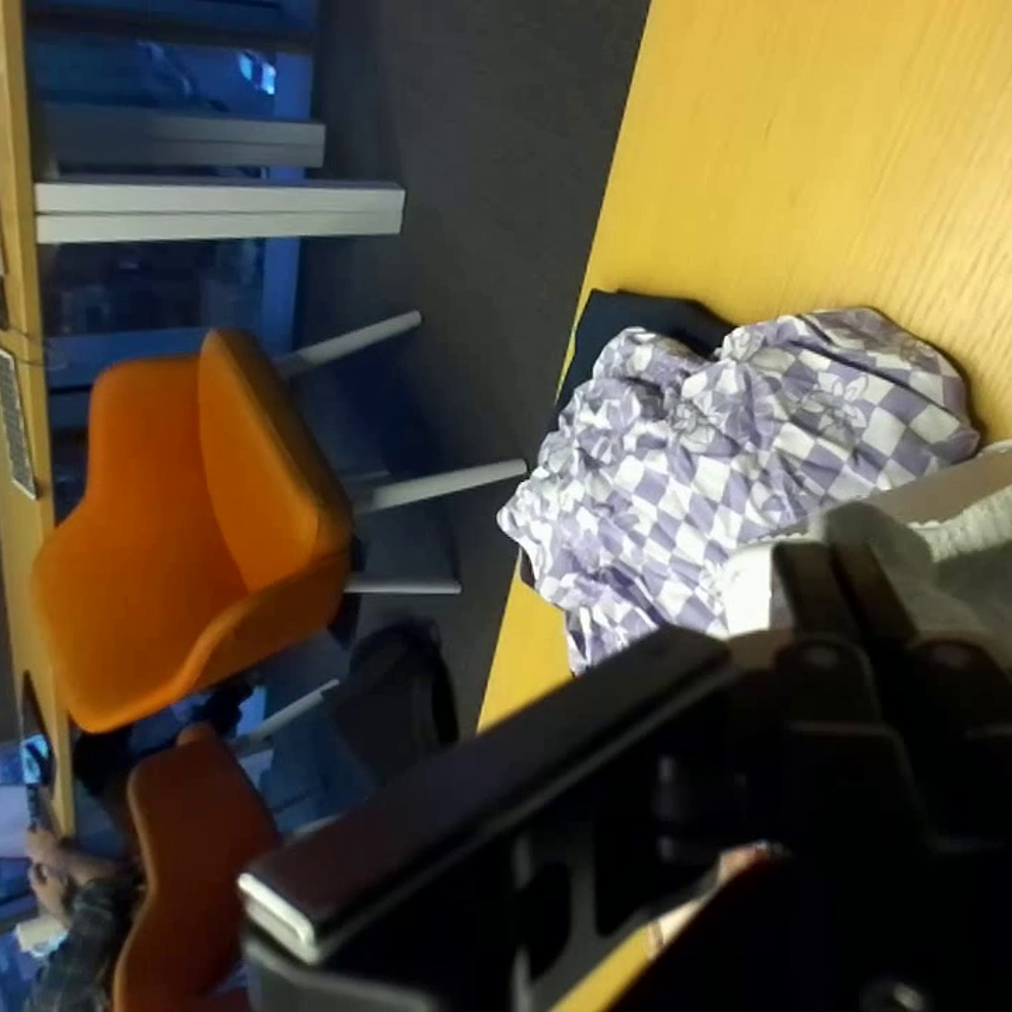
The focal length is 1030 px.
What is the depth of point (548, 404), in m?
1.910
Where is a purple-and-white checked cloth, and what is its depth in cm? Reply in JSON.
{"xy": [703, 447], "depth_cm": 43.6}
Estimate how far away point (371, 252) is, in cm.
233.9
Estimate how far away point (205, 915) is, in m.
2.301
